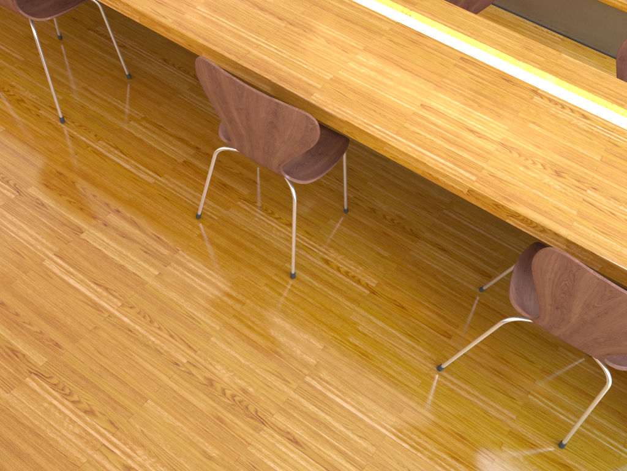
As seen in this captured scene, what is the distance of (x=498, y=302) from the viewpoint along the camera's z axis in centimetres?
190

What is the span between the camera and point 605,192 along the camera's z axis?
142cm

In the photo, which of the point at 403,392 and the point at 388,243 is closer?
the point at 403,392

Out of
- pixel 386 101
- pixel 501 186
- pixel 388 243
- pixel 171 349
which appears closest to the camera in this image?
pixel 501 186

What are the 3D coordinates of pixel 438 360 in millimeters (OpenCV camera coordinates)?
(399, 399, 1738)

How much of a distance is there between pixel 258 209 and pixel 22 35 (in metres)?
1.40

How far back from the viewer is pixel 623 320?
1.17m

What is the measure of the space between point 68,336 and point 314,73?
3.49 ft

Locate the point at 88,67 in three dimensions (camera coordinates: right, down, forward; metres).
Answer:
(-0.97, -0.72, 2.34)

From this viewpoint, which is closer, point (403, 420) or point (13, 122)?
point (403, 420)

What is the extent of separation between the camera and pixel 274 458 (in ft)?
4.91

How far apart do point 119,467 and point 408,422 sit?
81 cm

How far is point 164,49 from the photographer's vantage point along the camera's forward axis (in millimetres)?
2479

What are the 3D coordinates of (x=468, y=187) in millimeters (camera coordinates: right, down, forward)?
(390, -120, 1371)

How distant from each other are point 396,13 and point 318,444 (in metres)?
1.39

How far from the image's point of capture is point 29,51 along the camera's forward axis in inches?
92.5

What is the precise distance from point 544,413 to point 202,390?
1043 mm

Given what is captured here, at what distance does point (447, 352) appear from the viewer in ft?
5.77

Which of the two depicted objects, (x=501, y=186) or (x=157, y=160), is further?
(x=157, y=160)

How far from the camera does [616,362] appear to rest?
4.47ft

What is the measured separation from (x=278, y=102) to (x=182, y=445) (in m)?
0.95

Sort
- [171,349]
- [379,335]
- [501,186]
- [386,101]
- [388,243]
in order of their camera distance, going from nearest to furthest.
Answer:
[501,186] < [386,101] < [171,349] < [379,335] < [388,243]

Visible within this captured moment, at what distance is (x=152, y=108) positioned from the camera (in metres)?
2.24
